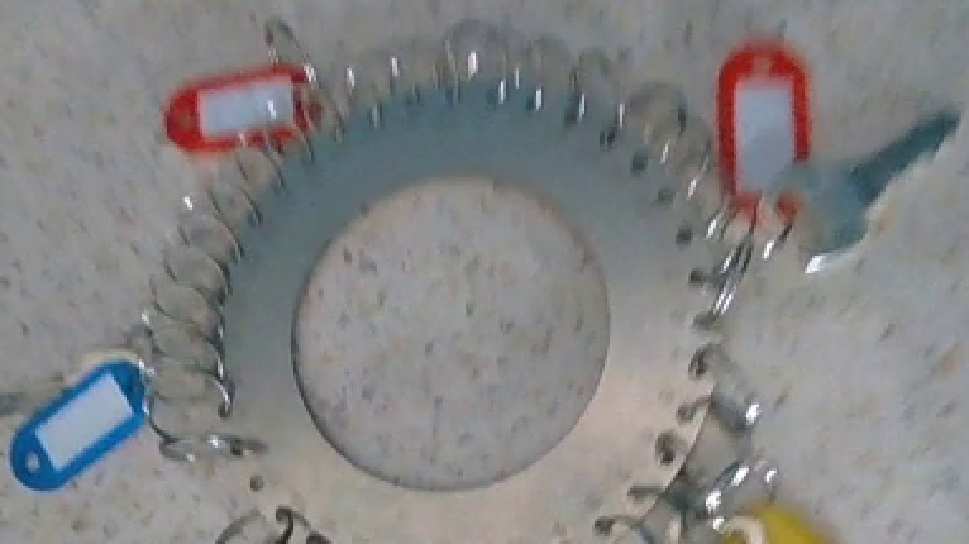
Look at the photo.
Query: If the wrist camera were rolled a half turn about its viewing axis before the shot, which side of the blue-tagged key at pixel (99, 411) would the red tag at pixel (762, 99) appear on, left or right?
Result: left
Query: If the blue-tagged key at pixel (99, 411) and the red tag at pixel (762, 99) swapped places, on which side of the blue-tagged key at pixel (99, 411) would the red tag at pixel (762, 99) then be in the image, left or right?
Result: left
